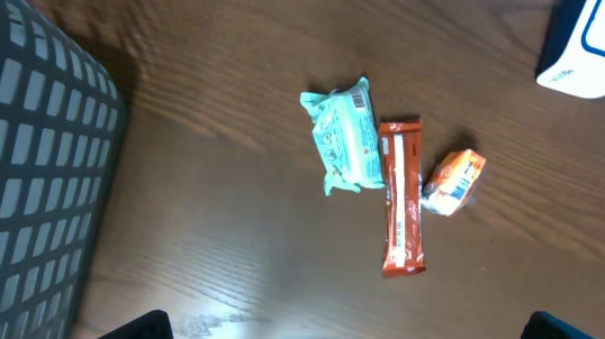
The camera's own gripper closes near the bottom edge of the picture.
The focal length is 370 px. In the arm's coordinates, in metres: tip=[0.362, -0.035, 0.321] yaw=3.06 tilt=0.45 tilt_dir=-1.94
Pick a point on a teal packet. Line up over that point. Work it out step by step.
Teal packet: pixel (339, 110)
Spot straight below the gripper: (306, 223)
Error right in the image ≈ 0.033 m
Error up in the image ≈ 0.123 m
Image right, in the arm's axes = (cos(yaw), sin(yaw)) = (cos(3.06), sin(3.06)) = (-0.997, 0.082)
Image up, in the arm's axes = (-sin(yaw), cos(yaw)) = (-0.082, -0.997)
Move = error right · image right + error up · image up = 0.033 · (-0.997, 0.082) + 0.123 · (-0.082, -0.997) = (-0.043, -0.120) m
New position = tip + move = (0.362, -0.035) + (-0.043, -0.120) = (0.319, -0.155) m
Distance to move = √((-0.043)² + (-0.120)²) = 0.127 m
Lined up already (within 0.02 m)? 0.127 ≥ 0.02, so no
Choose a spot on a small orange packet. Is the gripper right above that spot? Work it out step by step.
Small orange packet: pixel (399, 134)
Spot straight below the gripper: (306, 223)
Error right in the image ≈ 0.104 m
Error up in the image ≈ 0.103 m
Image right, in the arm's axes = (cos(yaw), sin(yaw)) = (cos(3.06), sin(3.06)) = (-0.997, 0.082)
Image up, in the arm's axes = (-sin(yaw), cos(yaw)) = (-0.082, -0.997)
Move = error right · image right + error up · image up = 0.104 · (-0.997, 0.082) + 0.103 · (-0.082, -0.997) = (-0.112, -0.094) m
New position = tip + move = (0.362, -0.035) + (-0.112, -0.094) = (0.250, -0.129) m
Distance to move = √((-0.112)² + (-0.094)²) = 0.146 m
Lined up (within 0.02 m)? 0.146 ≥ 0.02, so no
